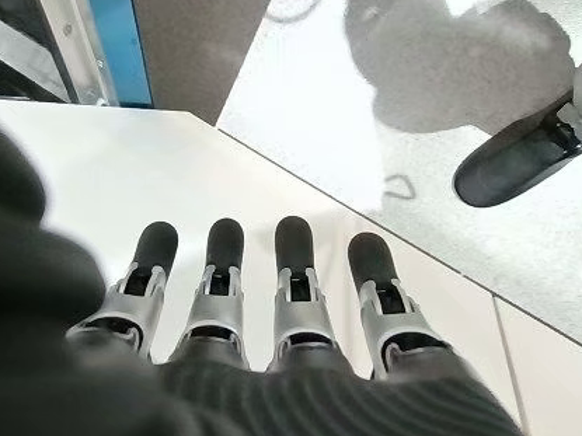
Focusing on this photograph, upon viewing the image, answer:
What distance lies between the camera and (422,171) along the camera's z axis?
0.513m

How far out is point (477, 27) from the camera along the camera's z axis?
46.7cm

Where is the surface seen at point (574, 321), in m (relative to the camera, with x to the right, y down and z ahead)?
(0.300, 0.113, 0.487)

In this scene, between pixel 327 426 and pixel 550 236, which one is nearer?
pixel 327 426

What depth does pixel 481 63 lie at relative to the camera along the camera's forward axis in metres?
0.473

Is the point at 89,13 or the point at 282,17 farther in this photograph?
the point at 282,17

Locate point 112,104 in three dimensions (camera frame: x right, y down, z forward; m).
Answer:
(-0.174, -0.112, 0.392)

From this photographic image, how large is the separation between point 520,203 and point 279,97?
0.302 m

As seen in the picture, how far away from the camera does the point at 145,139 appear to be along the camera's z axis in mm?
359

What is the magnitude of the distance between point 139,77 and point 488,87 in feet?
1.171

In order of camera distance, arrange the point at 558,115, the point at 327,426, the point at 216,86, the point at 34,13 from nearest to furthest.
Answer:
the point at 327,426 → the point at 34,13 → the point at 558,115 → the point at 216,86

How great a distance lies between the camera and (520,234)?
492 mm

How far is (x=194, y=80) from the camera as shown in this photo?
591 mm

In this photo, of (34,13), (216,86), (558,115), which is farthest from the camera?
(216,86)

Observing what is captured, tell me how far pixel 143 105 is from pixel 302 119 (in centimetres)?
20.7

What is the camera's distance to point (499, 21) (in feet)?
1.507

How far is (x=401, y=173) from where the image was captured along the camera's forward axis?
20.47 inches

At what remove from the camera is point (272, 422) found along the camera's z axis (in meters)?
0.060

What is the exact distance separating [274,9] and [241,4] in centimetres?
4.6

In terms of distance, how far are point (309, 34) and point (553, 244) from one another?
360mm

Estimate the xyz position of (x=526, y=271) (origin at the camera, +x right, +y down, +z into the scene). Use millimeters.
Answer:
(255, 60, 496)

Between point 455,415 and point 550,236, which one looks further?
point 550,236

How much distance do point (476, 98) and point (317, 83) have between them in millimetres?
174
